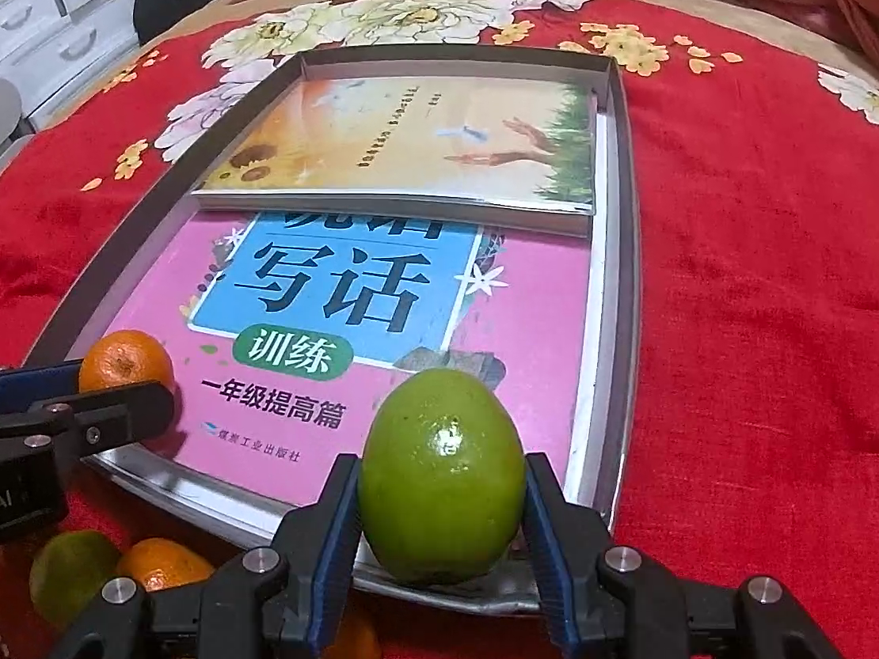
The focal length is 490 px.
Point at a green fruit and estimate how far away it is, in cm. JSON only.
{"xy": [443, 457], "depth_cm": 10.0}
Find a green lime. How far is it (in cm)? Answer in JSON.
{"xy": [74, 564], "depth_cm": 11.1}
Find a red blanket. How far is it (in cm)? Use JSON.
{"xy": [856, 414], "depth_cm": 13.3}
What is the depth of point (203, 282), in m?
0.206
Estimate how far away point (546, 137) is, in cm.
23.4
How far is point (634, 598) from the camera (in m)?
0.065
